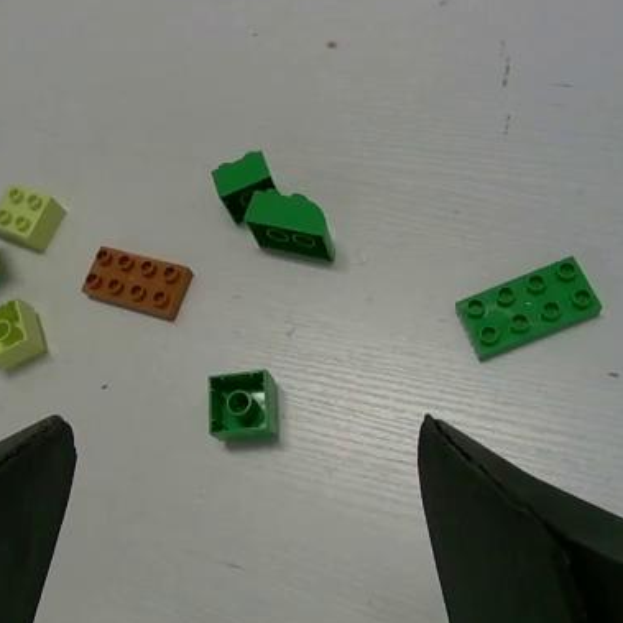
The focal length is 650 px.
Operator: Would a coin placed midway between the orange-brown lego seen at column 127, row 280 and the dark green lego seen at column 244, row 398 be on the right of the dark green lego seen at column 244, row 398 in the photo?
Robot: no
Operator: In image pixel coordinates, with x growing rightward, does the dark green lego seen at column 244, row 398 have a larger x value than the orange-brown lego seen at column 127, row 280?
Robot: yes
